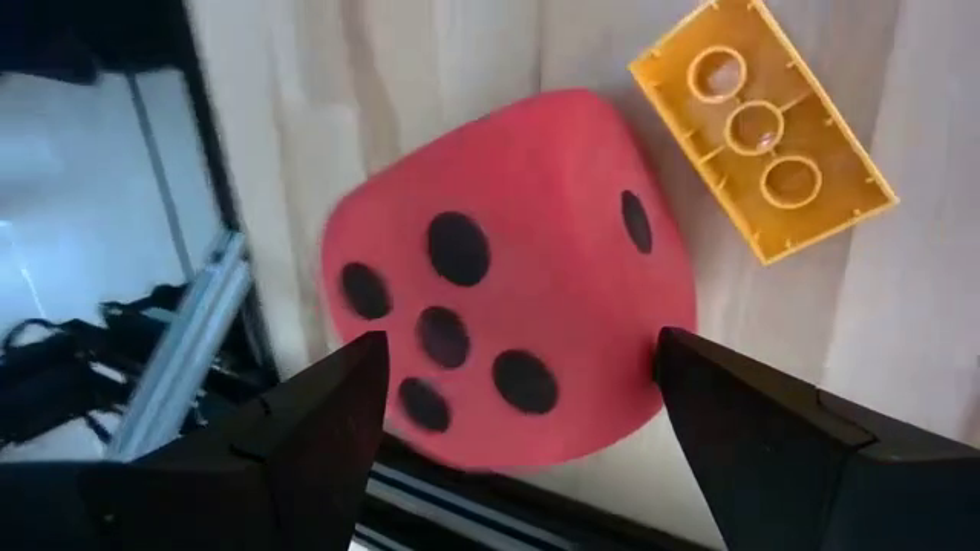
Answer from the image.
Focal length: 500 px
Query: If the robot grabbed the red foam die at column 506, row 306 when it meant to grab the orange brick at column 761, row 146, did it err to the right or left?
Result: Left.
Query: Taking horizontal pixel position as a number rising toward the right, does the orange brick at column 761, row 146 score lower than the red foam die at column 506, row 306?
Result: No.
